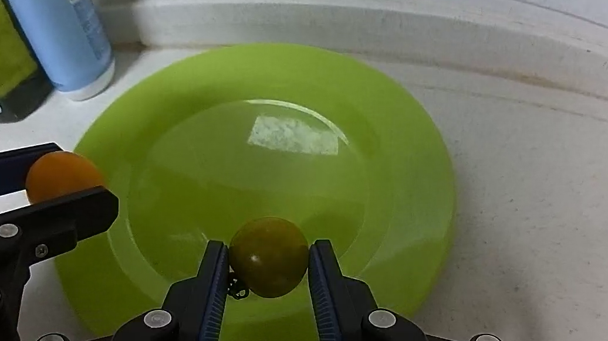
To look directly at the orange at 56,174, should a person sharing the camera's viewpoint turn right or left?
left

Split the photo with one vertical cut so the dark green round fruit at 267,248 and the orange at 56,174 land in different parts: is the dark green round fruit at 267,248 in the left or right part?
right

